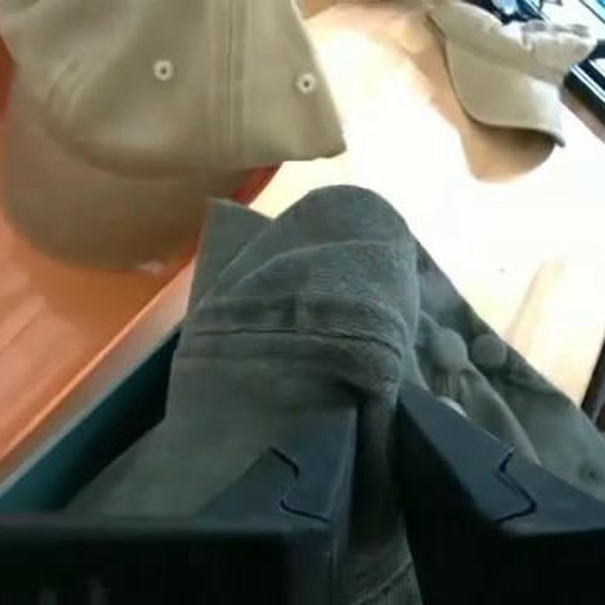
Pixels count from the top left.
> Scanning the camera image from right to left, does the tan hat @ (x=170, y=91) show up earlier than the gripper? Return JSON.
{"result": "no"}
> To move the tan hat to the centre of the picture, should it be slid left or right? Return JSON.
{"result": "right"}
